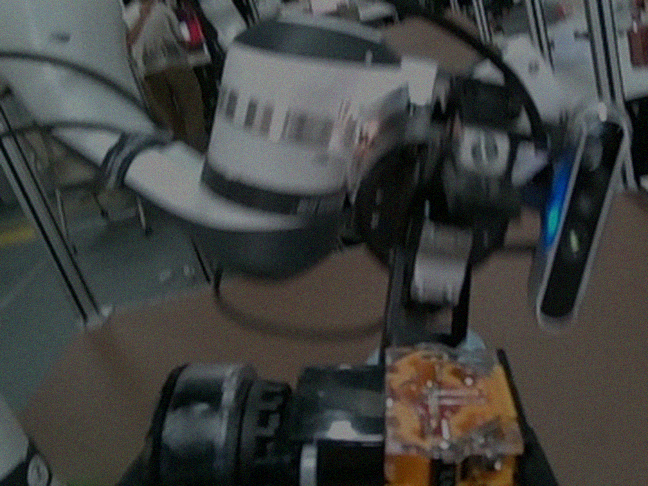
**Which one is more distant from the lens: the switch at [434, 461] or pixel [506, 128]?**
That would be pixel [506, 128].

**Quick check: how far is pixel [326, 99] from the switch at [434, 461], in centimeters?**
That's roughly 23.2 cm.

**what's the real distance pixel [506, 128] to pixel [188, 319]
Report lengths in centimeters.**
Roughly 118.1 cm.

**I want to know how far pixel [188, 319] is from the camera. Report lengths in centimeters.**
142.7 cm from the camera.

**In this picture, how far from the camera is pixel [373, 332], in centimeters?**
117.2 cm, roughly.

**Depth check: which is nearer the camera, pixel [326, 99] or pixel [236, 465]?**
Pixel [236, 465] is nearer.

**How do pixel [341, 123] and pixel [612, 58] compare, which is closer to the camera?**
The nearer one is pixel [341, 123].

